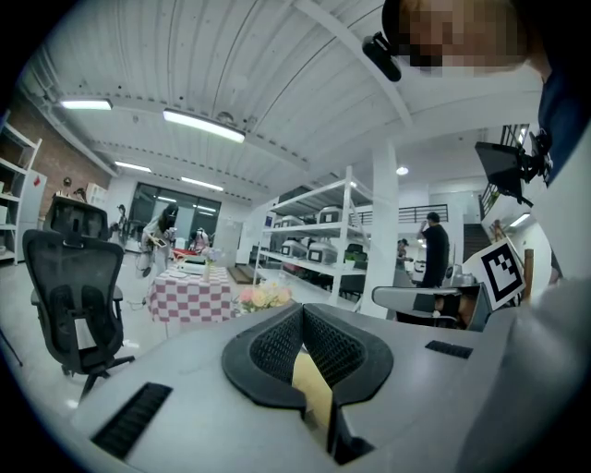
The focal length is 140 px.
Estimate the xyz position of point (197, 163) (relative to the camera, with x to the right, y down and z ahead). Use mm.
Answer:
(-2711, -1876, 2944)

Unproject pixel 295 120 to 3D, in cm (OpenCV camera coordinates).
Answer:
(-7.8, -165.7, 168.1)

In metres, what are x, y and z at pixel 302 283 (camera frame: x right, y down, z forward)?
(0.032, 0.771, 2.173)

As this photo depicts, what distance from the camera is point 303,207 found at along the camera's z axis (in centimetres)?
224.8

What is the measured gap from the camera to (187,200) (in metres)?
4.010

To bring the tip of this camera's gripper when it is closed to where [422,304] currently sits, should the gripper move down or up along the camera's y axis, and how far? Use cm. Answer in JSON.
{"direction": "down", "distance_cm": 2.3}

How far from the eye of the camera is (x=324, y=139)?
1.996 m

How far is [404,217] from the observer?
5.942 meters

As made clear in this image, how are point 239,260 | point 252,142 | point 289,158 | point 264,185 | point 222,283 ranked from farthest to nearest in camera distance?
point 239,260 → point 264,185 → point 289,158 → point 252,142 → point 222,283

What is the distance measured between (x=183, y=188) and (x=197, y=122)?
3.837 metres

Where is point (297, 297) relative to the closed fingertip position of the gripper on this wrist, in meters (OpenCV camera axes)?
(-0.038, 0.679, 1.436)

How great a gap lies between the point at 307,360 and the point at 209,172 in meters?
4.402

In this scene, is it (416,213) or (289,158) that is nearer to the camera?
(289,158)

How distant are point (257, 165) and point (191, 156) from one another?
1682 millimetres

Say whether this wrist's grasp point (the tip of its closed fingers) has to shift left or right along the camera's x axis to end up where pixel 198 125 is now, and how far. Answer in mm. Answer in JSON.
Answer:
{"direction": "left", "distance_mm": 1355}

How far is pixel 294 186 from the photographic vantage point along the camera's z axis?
3.556m

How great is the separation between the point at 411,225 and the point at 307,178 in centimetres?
577.3

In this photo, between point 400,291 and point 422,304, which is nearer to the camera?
point 422,304

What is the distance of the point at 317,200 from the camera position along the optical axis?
187.2 cm

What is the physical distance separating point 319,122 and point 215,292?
7.827 feet

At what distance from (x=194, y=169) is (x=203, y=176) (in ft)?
1.367

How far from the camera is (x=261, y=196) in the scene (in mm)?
4708

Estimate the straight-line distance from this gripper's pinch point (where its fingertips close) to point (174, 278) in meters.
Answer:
1.299

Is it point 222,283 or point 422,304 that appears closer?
point 422,304

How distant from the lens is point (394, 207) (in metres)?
1.338

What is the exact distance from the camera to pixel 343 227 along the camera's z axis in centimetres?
119.1

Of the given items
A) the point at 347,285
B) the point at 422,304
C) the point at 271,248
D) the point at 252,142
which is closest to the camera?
the point at 422,304
